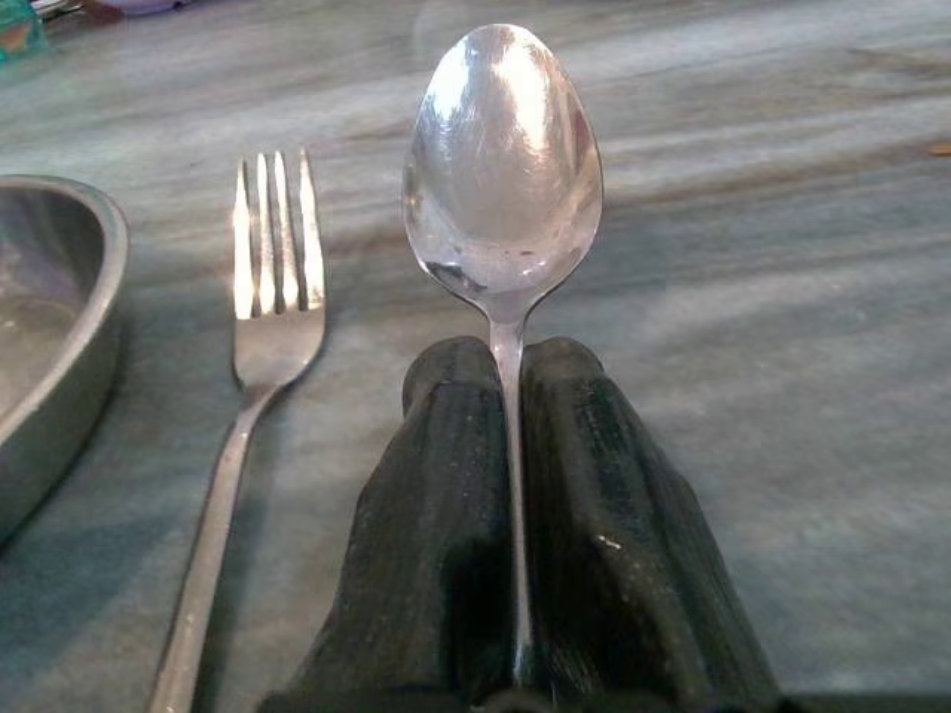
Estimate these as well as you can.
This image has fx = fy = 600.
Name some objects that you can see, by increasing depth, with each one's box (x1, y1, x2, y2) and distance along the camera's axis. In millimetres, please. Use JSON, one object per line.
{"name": "silver fork", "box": [149, 149, 325, 713], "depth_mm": 154}
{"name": "metal bowl", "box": [0, 175, 128, 542], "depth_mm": 154}

